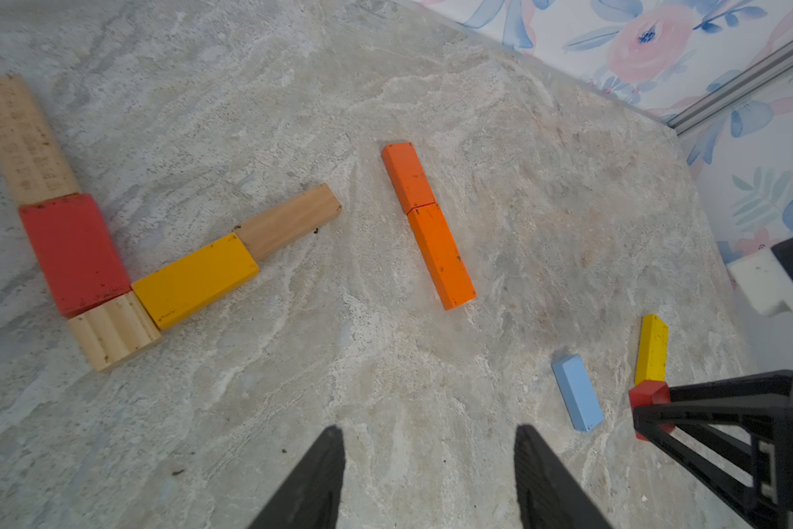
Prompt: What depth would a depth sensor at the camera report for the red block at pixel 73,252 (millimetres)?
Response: 181

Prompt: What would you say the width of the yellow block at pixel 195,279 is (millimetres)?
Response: 31

